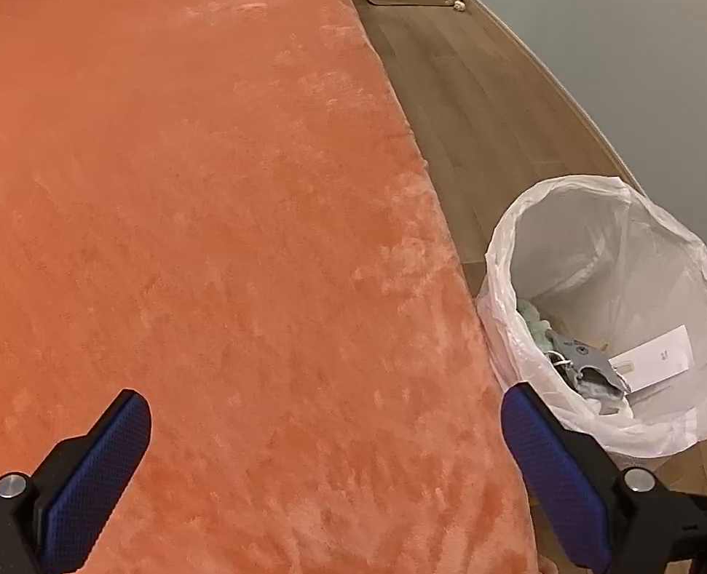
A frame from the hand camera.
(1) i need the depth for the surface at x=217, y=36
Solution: about 21.8in
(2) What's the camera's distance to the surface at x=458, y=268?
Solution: about 14.2in
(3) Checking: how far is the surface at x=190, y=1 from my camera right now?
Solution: about 25.3in
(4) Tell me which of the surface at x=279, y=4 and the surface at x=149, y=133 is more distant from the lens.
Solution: the surface at x=279, y=4
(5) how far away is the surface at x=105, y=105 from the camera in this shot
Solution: about 18.3in
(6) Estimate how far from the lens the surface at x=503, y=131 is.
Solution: about 48.5in
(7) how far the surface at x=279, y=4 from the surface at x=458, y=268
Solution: about 21.6in
